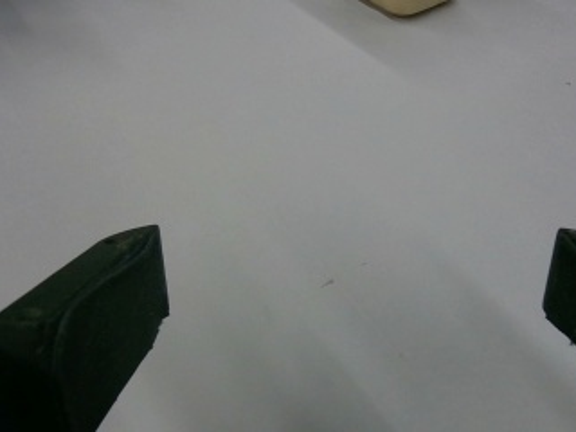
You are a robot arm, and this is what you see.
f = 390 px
From the look of it, pixel 103,150 is 22.4cm from the camera.
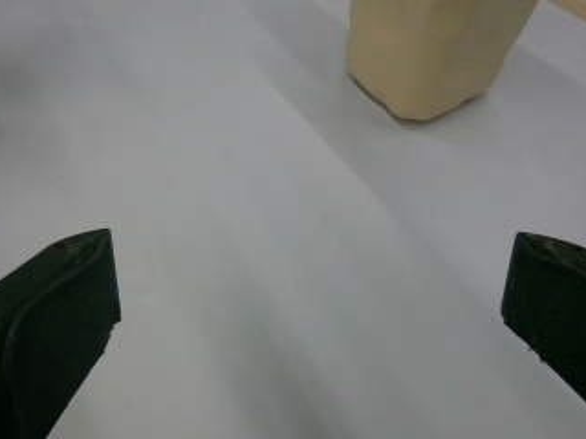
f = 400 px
From the look of it, pixel 455,364 is 18.4cm from the camera.
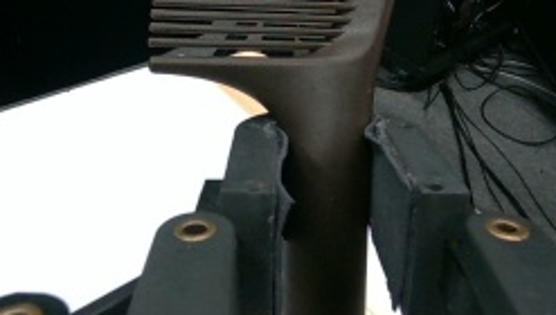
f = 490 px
From the look of it, pixel 545,5 is 159.7cm from the camera.
